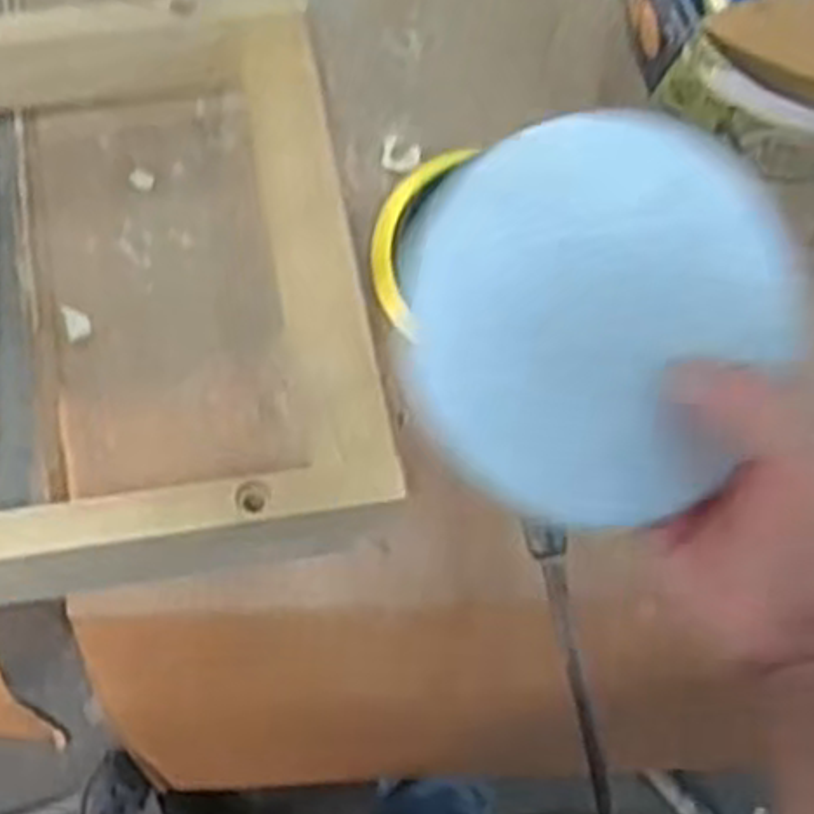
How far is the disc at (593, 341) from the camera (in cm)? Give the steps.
Edge pixels: (601, 111), (601, 532)
Actual size ≈ 12.5 cm
Size in the image = 532 - 111 = 421 px
Focal length ≈ 1250 px
Distance from the camera = focal length * actual size / size in the image = 1250 * 12.5 / 421 = 37.1 cm
